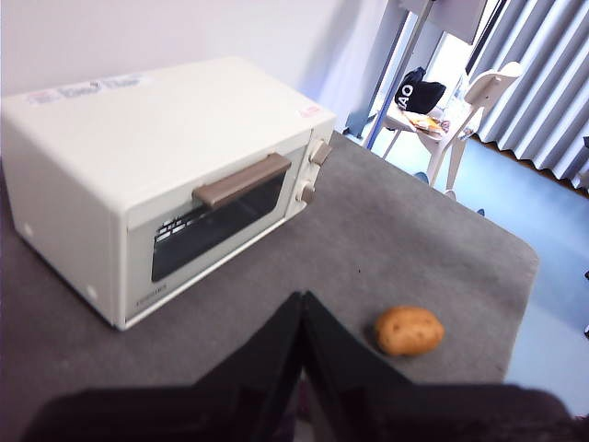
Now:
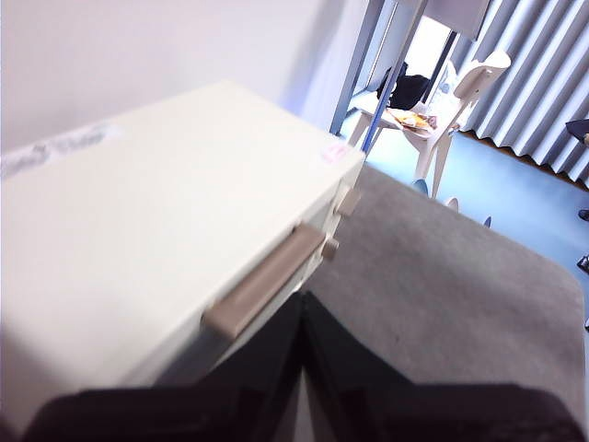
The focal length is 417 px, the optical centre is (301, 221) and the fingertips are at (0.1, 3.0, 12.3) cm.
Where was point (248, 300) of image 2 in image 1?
[226, 186]
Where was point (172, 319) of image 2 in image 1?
[166, 185]
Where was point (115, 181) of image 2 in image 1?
[143, 109]
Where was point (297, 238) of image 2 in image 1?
[270, 160]
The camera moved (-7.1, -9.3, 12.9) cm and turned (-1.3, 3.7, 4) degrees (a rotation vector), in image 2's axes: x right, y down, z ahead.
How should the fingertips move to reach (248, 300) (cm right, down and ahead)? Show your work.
Match in image 1: (226, 186)
Lens distortion: small
With the camera's turn undone = (226, 186) rotated by (1.3, -3.7, -4) degrees = (195, 182)
Disparity in y = 182 - 300 = -118 px
Pixels from centre = 182 - 221 = -39 px
Depth = (focal length * move down - pixels from centre * move ahead) / disparity = (417 * (-9.3) - (-39) * 12.9) / (-118) = (-3878.1 - (-503.1)) / (-118) = -3375 / (-118) = 28.6 cm
Right of the camera = (x - centre x) * depth / focal length = (248 - 301) * 28.6 / 417 = -3.6 cm
Down from the camera = (y - centre y) * depth / focal length = (300 - 221) * 28.6 / 417 = 5.4 cm
From the fingertips = (right, down, depth) - fingertips = (-3.6, 5.4, 28.6) - (0.1, 3.0, 12.3) = (-3.7, 2.4, 16.3) cm
Would closing now pinch that exact spot? no
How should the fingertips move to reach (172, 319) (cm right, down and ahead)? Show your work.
Match in image 1: (166, 185)
Lens distortion: small
With the camera's turn undone = (166, 185) rotated by (1.3, -3.7, -4) degrees = (133, 185)
Disparity in y = 185 - 319 = -134 px
Pixels from centre = 185 - 221 = -36 px
Depth = (focal length * move down - pixels from centre * move ahead) / disparity = (417 * (-9.3) - (-36) * 12.9) / (-134) = (-3878.1 - (-464.4)) / (-134) = -3413.7 / (-134) = 25.5 cm
Right of the camera = (x - centre x) * depth / focal length = (172 - 301) * 25.5 / 417 = -7.9 cm
Down from the camera = (y - centre y) * depth / focal length = (319 - 221) * 25.5 / 417 = 6.0 cm
From the fingertips = (right, down, depth) - fingertips = (-7.9, 6.0, 25.5) - (0.1, 3.0, 12.3) = (-8.0, 3.0, 13.2) cm
Would closing now pinch that exact spot? no
